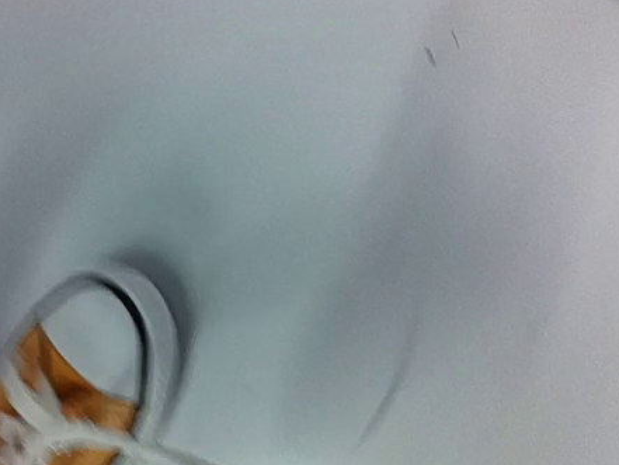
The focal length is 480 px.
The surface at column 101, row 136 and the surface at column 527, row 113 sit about 261 mm from each other.
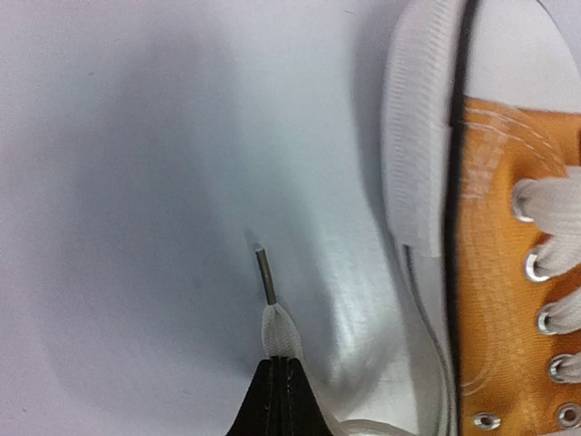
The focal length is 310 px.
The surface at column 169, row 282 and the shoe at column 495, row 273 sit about 91 mm from each other.
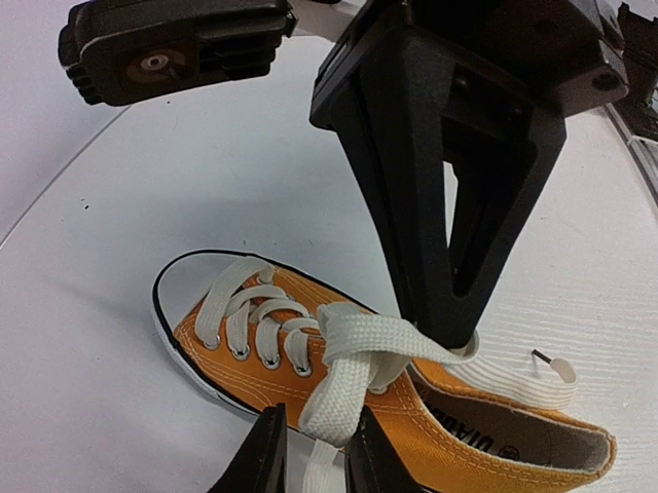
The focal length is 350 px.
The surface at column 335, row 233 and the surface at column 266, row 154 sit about 125 mm from each other.
